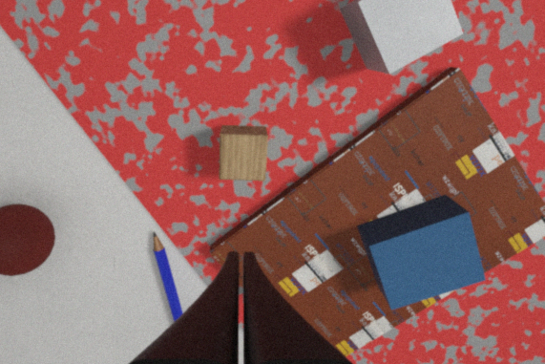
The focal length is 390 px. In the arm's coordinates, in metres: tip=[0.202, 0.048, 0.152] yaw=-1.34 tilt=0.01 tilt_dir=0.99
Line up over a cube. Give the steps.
Cube: pixel (243, 152)
Where the gripper would land: (243, 152)
Gap right in the image ≈ 0.000 m
Gap up in the image ≈ 0.001 m
Image right, in the arm's axes = (cos(yaw), sin(yaw)) = (cos(-1.34), sin(-1.34)) = (0.229, -0.973)
Image up, in the arm's axes = (-sin(yaw), cos(yaw)) = (0.973, 0.229)
Move = gap right × image right + gap up × image up = 0.000 × (0.229, -0.973) + 0.001 × (0.973, 0.229) = (0.001, 0.000) m
Goal = tip + move = (0.202, 0.048) + (0.001, 0.000) = (0.203, 0.048) m
Length of the move = √(0.001² + 0.000²) = 0.001 m
Lined up to begin with (within 0.02 m)? 0.001 < 0.02, so yes
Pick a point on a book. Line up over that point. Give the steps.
Book: pixel (379, 185)
Where the gripper would land: (243, 152)
Gap right in the image ≈ 0.081 m
Gap up in the image ≈ -0.023 m
Image right, in the arm's axes = (cos(yaw), sin(yaw)) = (cos(-1.34), sin(-1.34)) = (0.229, -0.973)
Image up, in the arm's axes = (-sin(yaw), cos(yaw)) = (0.973, 0.229)
Move = gap right × image right + gap up × image up = 0.081 × (0.229, -0.973) + (-0.023) × (0.973, 0.229) = (-0.004, -0.084) m
Goal = tip + move = (0.202, 0.048) + (-0.004, -0.084) = (0.198, -0.036) m
Length of the move = √((-0.004)² + (-0.084)²) = 0.084 m
Lined up to begin with (within 0.02 m)? 0.084 ≥ 0.02, so no
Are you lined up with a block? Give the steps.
Block: pixel (422, 251)
Where the gripper would land: (243, 152)
Gap right in the image ≈ 0.099 m
Gap up in the image ≈ -0.053 m
Image right, in the arm's axes = (cos(yaw), sin(yaw)) = (cos(-1.34), sin(-1.34)) = (0.229, -0.973)
Image up, in the arm's axes = (-sin(yaw), cos(yaw)) = (0.973, 0.229)
Move = gap right × image right + gap up × image up = 0.099 × (0.229, -0.973) + (-0.053) × (0.973, 0.229) = (-0.029, -0.108) m
Goal = tip + move = (0.202, 0.048) + (-0.029, -0.108) = (0.173, -0.060) m
Length of the move = √((-0.029)² + (-0.108)²) = 0.112 m
Lined up (within 0.02 m)? 0.112 ≥ 0.02, so no
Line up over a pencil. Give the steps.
Pencil: pixel (167, 278)
Where the gripper would land: (243, 152)
Gap right in the image ≈ -0.050 m
Gap up in the image ≈ -0.092 m
Image right, in the arm's axes = (cos(yaw), sin(yaw)) = (cos(-1.34), sin(-1.34)) = (0.229, -0.973)
Image up, in the arm's axes = (-sin(yaw), cos(yaw)) = (0.973, 0.229)
Move = gap right × image right + gap up × image up = -0.050 × (0.229, -0.973) + (-0.092) × (0.973, 0.229) = (-0.101, 0.028) m
Goal = tip + move = (0.202, 0.048) + (-0.101, 0.028) = (0.101, 0.076) m
Length of the move = √((-0.101)² + 0.028²) = 0.105 m
Lined up to begin with (within 0.02 m)? 0.105 ≥ 0.02, so no
